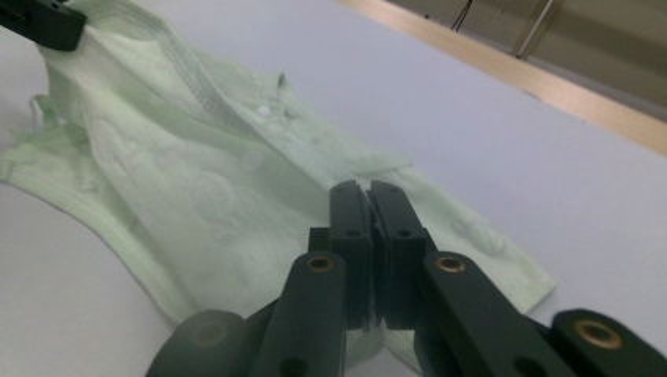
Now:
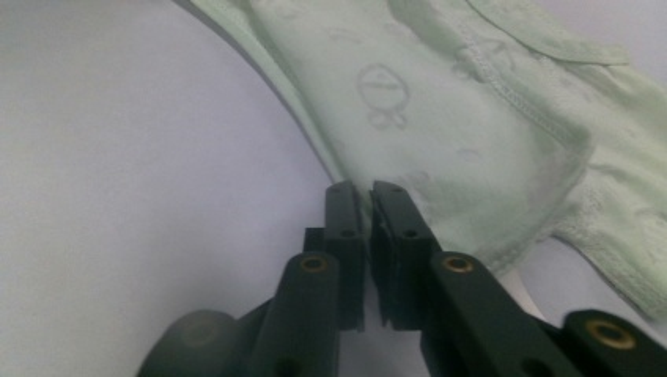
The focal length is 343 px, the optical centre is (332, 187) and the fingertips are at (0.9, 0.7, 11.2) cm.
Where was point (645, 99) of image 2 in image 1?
[423, 195]
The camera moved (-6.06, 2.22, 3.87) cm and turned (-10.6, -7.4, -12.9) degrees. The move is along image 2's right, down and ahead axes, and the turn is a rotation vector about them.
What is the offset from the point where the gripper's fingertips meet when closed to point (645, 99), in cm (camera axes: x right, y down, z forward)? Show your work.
Same point in image 1: (423, 195)
Lens distortion: small
Corrected for the turn = (423, 195) rotated by (10.6, 7.4, 12.9) degrees = (476, 157)
Parallax in x = 476 - 645 = -169 px
Pixels from centre = 476 - 332 = 144 px
Depth = (focal length · move right - pixels from centre · move ahead) / parallax = (343 · (-6.06) - 144 · 3.87) / (-169) = (-2078.58 - 557.28) / (-169) = -2635.86 / (-169) = 15.6 cm
Right of the camera ≈ 14.4 cm
Down from the camera ≈ -4.1 cm
From the fingertips = (right, down, depth) - fingertips = (14.4, -4.1, 15.6) - (0.9, 0.7, 11.2) = (13.5, -4.8, 4.4) cm
Would closing now pinch that exact spot? no
